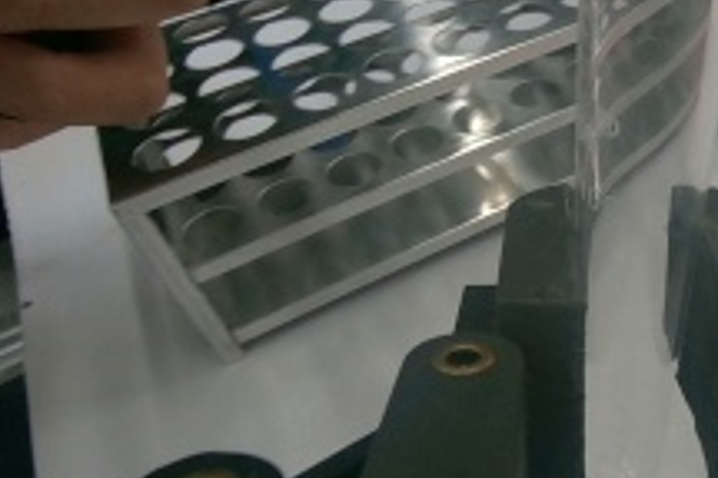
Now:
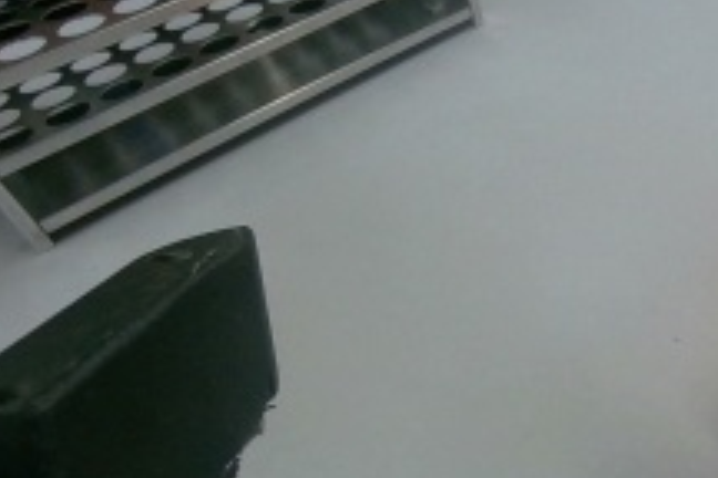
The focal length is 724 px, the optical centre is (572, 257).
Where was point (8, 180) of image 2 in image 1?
[206, 286]
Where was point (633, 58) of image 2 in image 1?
out of view
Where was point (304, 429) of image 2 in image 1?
out of view
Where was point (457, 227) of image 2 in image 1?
out of view
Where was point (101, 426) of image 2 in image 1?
on the gripper
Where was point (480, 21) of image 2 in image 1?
out of view
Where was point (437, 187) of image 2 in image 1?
out of view
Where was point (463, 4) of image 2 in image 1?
out of view
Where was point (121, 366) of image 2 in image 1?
on the gripper
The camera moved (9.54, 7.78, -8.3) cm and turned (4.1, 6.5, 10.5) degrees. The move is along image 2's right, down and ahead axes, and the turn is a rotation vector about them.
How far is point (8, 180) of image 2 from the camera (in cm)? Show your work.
Same point in image 1: (206, 286)
Lens distortion: small
With the camera's turn undone = (206, 286) rotated by (-4.1, -6.5, -10.5) degrees = (110, 421)
Shift in y = 421 - 180 = 241 px
Pixels from centre = 421 - 257 = 164 px
Depth = (focal length · move down - pixels from centre · move ahead) / shift = (724 · 7.78 - 164 · (-8.3)) / 241 = (5632.72 - (-1361.2)) / 241 = 6993.92 / 241 = 29.0 cm
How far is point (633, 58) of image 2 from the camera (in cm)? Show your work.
Same point in image 1: out of view, so can't triangulate
Estimated depth ≈ 35.1 cm
